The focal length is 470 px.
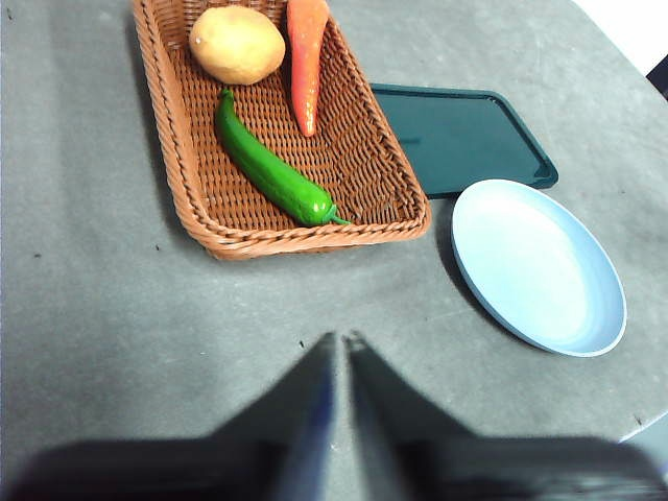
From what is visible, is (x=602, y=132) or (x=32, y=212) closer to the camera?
(x=32, y=212)

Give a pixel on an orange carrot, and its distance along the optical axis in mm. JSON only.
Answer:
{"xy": [306, 61], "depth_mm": 436}

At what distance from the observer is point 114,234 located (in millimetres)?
327

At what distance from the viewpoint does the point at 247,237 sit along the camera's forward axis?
0.297m

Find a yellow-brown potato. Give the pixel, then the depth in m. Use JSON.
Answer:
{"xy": [238, 44], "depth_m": 0.397}

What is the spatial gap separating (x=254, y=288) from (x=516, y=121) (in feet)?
1.469

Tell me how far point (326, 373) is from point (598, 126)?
0.763m

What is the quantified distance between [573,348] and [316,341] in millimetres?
242

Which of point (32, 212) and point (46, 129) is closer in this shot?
point (32, 212)

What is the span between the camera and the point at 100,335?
0.289 metres

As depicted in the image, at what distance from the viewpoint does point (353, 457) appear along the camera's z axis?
309mm

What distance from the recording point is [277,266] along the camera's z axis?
1.195 feet

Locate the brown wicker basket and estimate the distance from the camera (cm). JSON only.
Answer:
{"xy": [182, 157], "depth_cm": 32.0}

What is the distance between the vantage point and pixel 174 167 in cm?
31.4

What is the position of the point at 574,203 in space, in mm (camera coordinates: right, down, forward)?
(284, -59, 582)

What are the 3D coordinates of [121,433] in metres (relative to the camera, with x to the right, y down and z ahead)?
(-0.123, 0.102, 0.266)

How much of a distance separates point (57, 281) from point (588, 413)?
1.376 ft

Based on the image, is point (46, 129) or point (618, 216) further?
point (618, 216)

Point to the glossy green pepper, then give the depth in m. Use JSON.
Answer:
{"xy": [269, 165], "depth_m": 0.374}

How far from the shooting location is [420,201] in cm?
37.4

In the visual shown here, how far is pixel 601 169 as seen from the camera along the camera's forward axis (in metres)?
0.654
